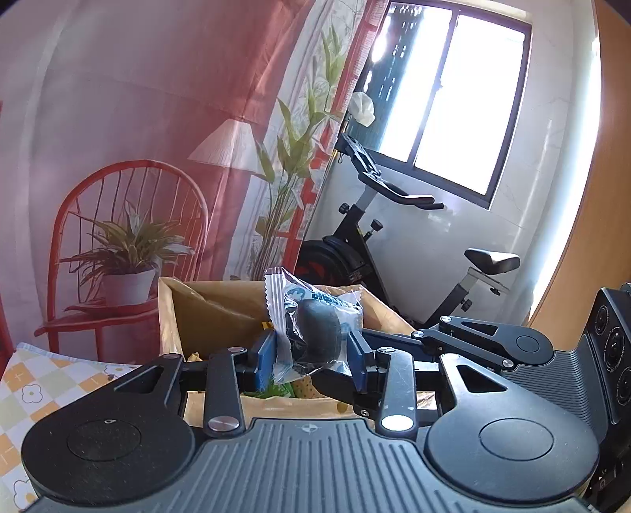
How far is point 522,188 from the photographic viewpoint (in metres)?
1.143

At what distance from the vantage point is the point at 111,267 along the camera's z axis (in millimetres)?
518

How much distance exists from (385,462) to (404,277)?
4.880 ft

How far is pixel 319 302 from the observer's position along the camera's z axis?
15.6 cm

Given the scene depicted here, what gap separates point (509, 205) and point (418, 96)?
2.723 feet

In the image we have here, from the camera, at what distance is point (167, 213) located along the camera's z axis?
0.589m

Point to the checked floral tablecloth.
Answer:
(36,391)

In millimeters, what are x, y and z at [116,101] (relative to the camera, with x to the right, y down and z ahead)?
(-337, -289, 371)

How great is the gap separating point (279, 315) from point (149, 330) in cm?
67.9

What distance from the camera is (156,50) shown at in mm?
373

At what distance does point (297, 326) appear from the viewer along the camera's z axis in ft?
0.479

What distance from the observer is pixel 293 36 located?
60.7cm

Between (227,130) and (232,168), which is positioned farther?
(232,168)

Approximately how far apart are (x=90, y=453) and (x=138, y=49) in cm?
57.9

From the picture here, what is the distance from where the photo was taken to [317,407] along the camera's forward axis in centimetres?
19.7

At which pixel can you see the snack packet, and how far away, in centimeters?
(316, 328), 14.6 centimeters

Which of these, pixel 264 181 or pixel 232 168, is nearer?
pixel 232 168

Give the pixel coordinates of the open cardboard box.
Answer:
[178,316]

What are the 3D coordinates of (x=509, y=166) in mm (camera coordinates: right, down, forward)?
(1004, -507, 1175)

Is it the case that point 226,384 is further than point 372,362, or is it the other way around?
point 372,362
